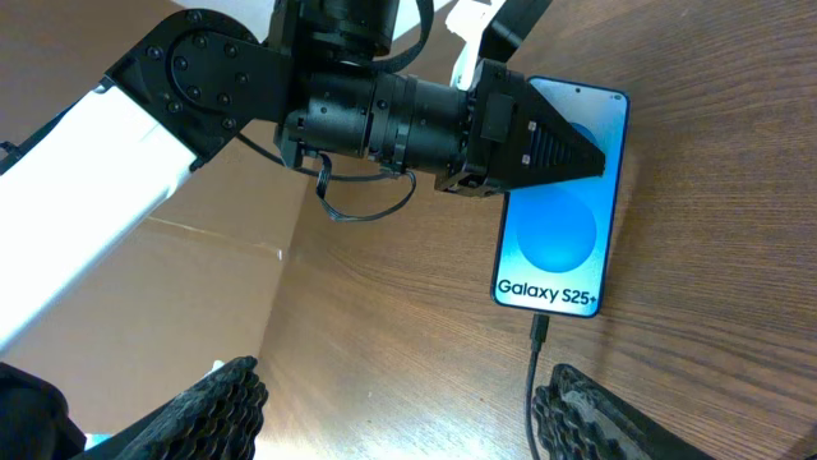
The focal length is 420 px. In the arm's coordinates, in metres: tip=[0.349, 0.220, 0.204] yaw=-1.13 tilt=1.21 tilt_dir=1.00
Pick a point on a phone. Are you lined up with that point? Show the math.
Phone: at (557, 215)
Going straight down, the gripper lands at: (755, 421)
Error right in the image ≈ -0.055 m
Error up in the image ≈ 0.125 m
Image right, in the arm's axes = (cos(yaw), sin(yaw)) = (cos(-1.13), sin(-1.13)) = (0.427, -0.904)
Image up, in the arm's axes = (-sin(yaw), cos(yaw)) = (0.904, 0.427)
Move = error right · image right + error up · image up = -0.055 · (0.427, -0.904) + 0.125 · (0.904, 0.427) = (0.090, 0.103) m
Goal = tip + move = (0.349, 0.220) + (0.090, 0.103) = (0.439, 0.323) m
Length of the move = √(0.090² + 0.103²) = 0.137 m
Lined up (within 0.02 m)? 0.137 ≥ 0.02, so no
